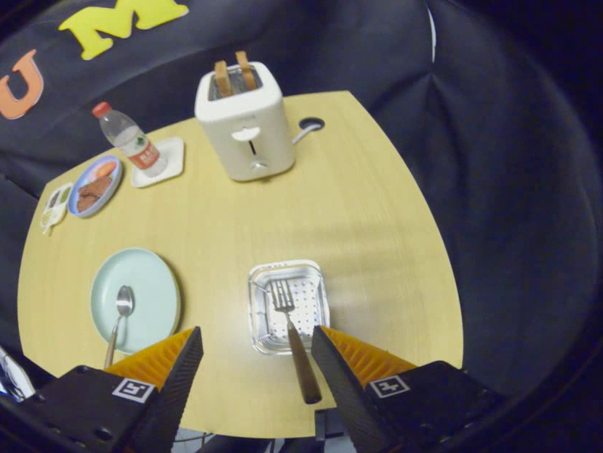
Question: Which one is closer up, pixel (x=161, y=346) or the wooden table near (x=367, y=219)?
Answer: pixel (x=161, y=346)

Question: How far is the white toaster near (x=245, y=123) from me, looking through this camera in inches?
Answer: 10.6

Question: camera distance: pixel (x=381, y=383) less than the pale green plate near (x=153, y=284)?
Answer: Yes.

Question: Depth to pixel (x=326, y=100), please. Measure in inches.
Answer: 19.7

